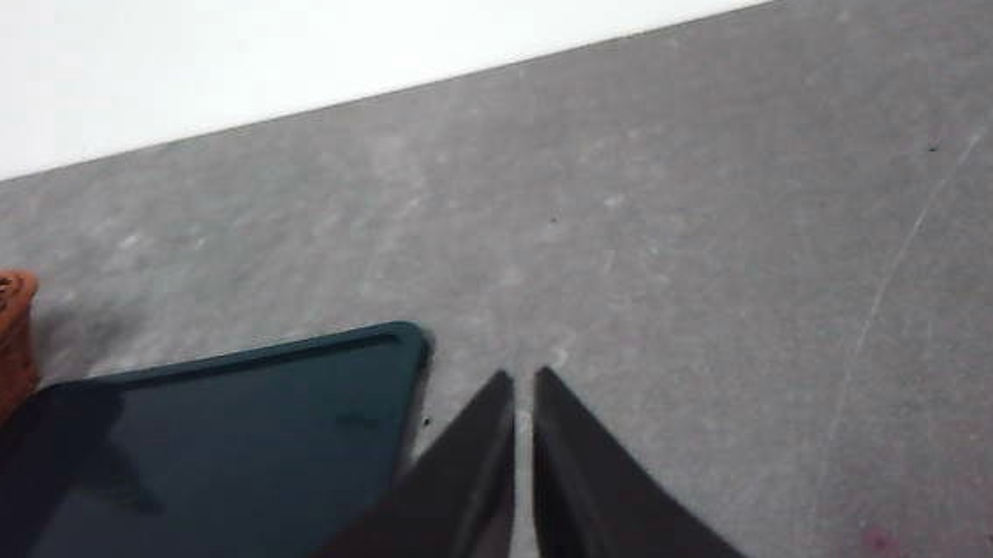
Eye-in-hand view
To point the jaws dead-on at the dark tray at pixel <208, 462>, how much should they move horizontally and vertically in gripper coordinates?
15.9 centimetres left; 19.8 centimetres down.
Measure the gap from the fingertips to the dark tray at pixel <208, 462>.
34.2 centimetres.
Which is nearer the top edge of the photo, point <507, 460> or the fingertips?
The fingertips.
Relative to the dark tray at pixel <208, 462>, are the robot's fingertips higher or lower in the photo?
Higher.
